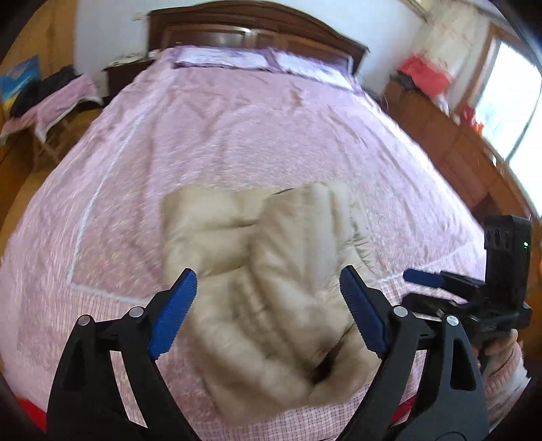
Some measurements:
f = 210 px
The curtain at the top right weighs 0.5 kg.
**Question:** how far away is the pink bed at (236, 135) from the camera in this shot
(in mm) No need to be exact. Spell it out.
**Answer:** Five hundred five millimetres

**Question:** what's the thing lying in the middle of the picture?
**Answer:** a beige-olive piece of clothing

**Question:** Could you work out the distance between the spot at (396, 368) and the pink bed at (236, 135) in mm? No need to be exact. Spell it out.
**Answer:** Five hundred forty-five millimetres

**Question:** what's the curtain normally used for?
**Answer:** It's used to cover a window and block light.

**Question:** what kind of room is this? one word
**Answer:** Bedroom

**Question:** Along the viewing direction, how far away is the spot at (153, 326) in mm? No need to be exact. Spell it out.
**Answer:** Sixty-two millimetres

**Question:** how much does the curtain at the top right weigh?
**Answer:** The curtain weighs 0.5 kg.

